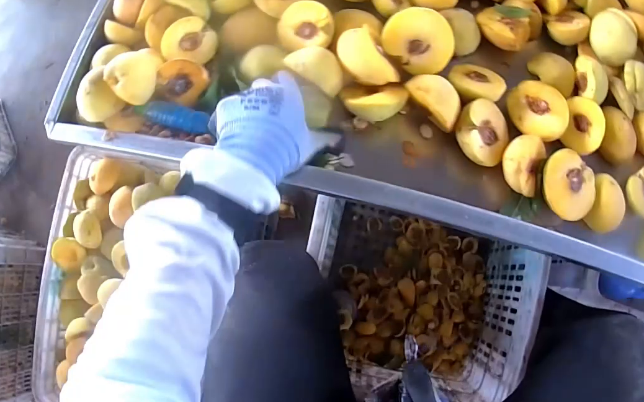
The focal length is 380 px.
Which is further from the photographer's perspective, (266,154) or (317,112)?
(317,112)

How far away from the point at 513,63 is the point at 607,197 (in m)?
0.199

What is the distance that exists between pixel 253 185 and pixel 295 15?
241 mm

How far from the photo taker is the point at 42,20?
3.494 feet

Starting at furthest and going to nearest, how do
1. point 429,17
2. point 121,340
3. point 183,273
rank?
point 429,17
point 183,273
point 121,340

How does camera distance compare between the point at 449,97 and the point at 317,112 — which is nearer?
the point at 449,97

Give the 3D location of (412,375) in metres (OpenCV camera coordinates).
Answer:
(0.093, 0.167, 0.337)

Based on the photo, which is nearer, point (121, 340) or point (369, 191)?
point (121, 340)

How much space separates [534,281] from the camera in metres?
0.487

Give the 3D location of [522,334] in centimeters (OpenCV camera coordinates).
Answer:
(29.8, 18.3, 47.5)

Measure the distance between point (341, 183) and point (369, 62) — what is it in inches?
4.97

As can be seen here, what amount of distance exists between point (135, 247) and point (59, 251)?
1.434 ft

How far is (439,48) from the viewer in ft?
1.179

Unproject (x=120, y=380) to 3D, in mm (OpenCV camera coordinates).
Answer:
(-136, 123, 213)

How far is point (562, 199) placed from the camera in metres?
0.342

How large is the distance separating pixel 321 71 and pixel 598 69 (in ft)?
1.103

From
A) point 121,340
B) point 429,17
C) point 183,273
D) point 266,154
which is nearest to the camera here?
point 121,340

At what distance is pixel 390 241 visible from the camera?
75.6 cm

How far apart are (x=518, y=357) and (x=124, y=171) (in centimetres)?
69.5

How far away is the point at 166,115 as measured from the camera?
390 mm

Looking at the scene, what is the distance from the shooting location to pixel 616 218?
0.350 m

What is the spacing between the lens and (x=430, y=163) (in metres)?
0.410

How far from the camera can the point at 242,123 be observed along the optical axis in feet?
1.020
